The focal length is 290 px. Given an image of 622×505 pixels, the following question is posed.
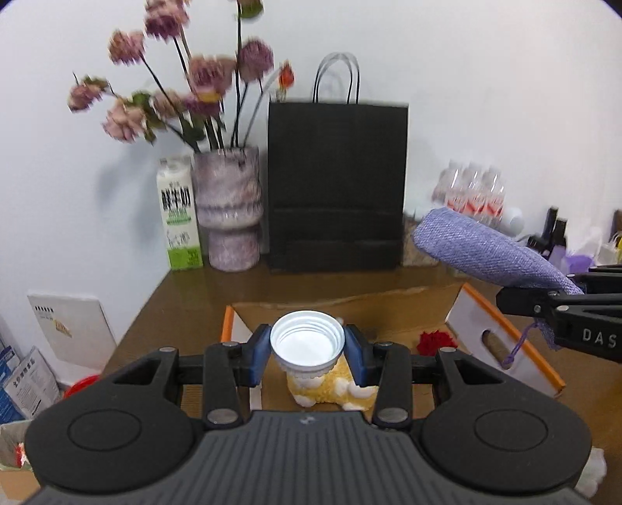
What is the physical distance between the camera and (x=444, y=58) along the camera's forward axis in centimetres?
49.2

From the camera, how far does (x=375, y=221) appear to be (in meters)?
0.538

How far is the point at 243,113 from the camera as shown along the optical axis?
53.3 centimetres

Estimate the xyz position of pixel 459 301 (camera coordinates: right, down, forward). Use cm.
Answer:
(22.3, 6.2, 38.6)

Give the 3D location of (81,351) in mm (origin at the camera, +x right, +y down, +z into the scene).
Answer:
(-868, 351, 817)

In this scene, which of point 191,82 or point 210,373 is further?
point 191,82

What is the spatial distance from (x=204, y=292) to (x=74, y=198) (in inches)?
20.43

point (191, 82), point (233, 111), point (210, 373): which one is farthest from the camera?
point (233, 111)

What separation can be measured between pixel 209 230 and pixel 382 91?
0.474m

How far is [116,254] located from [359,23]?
2.712 feet

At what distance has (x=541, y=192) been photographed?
2.064ft

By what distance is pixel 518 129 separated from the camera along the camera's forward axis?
55.8cm

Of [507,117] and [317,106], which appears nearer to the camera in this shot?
[317,106]

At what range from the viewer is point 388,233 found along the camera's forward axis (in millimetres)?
548

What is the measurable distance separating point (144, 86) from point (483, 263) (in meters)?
0.712

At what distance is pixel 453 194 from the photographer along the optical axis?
58.7cm

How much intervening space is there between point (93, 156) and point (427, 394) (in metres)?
0.847

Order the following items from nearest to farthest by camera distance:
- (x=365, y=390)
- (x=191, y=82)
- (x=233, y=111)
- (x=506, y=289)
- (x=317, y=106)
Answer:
(x=506, y=289) → (x=365, y=390) → (x=191, y=82) → (x=317, y=106) → (x=233, y=111)

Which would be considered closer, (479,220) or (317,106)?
(317,106)

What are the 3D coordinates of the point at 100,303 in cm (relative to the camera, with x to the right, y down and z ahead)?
(-65.2, 13.6, 73.4)

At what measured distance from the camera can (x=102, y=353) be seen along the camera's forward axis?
2.689 feet

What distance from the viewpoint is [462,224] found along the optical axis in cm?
16.9

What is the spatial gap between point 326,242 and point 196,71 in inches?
14.93
